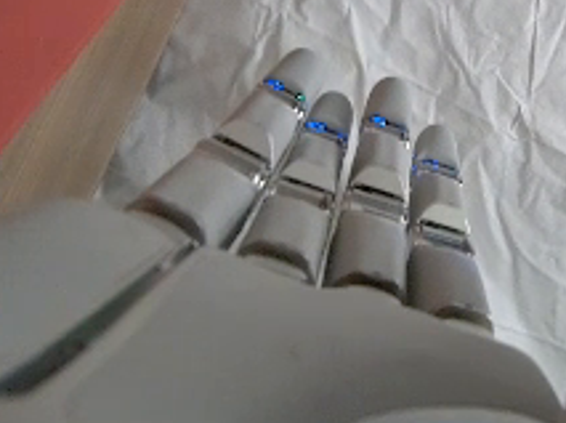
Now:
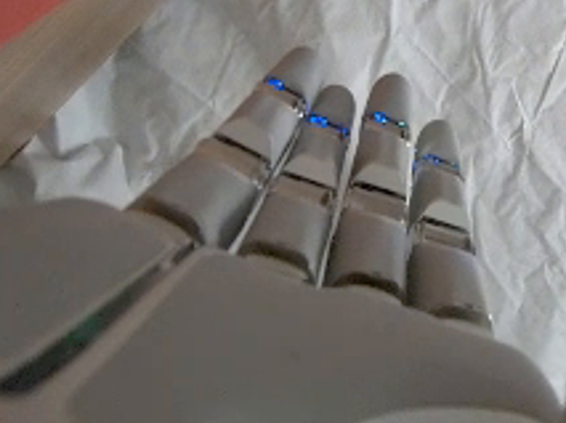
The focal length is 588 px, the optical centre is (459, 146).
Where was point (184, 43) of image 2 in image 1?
[165, 153]
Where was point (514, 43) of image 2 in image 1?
[486, 34]
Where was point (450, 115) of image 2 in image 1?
[445, 123]
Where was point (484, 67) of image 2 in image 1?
[465, 68]
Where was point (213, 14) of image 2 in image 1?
[185, 113]
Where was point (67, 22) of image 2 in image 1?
[38, 169]
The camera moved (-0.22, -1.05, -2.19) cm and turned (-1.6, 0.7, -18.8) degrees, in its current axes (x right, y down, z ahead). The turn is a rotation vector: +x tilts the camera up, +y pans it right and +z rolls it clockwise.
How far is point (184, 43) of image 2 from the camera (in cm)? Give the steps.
In image 1: (165, 153)
Lens distortion: small, but non-square pixels can throw off triangulation
Estimated depth: about 63.5 cm
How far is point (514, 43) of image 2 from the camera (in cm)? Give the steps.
In image 1: (486, 34)
Lens distortion: small, but non-square pixels can throw off triangulation
Estimated depth: about 67.3 cm
